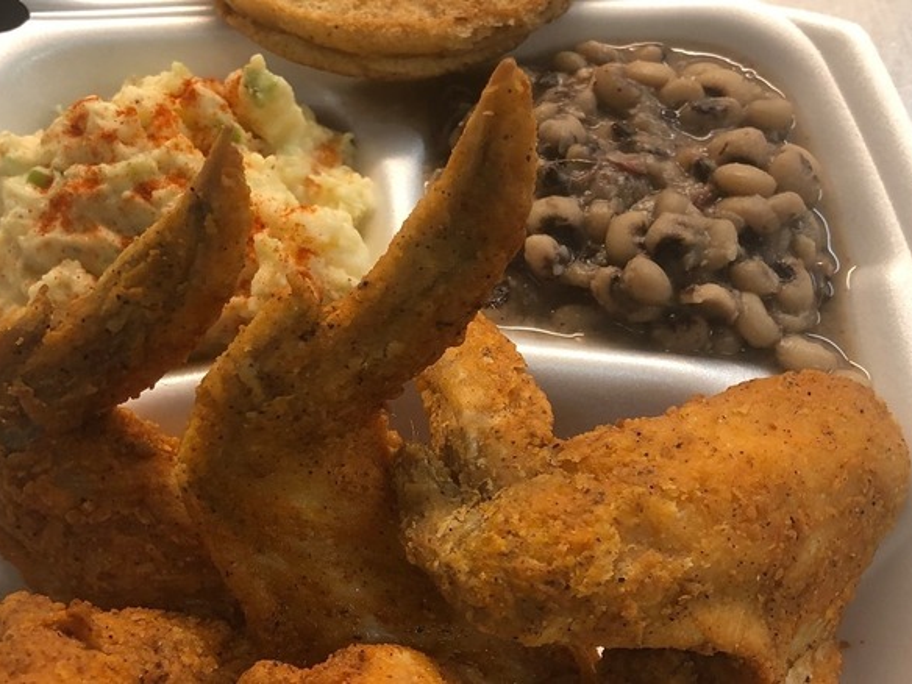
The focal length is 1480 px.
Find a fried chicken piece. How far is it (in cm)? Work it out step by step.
Position in the image: (333, 417)
Edge pixels: (267, 651), (506, 61)
Span in pixels = √((506 − 267)² + (651 − 61)²) = 637 px
Real span ≈ 11.5 cm
Distance from the camera = focal length × real span ÷ span in pixels = 1480 × 11.5 ÷ 637 = 26.7 cm
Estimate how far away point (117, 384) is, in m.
0.287
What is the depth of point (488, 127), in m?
0.239
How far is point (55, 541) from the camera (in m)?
0.300
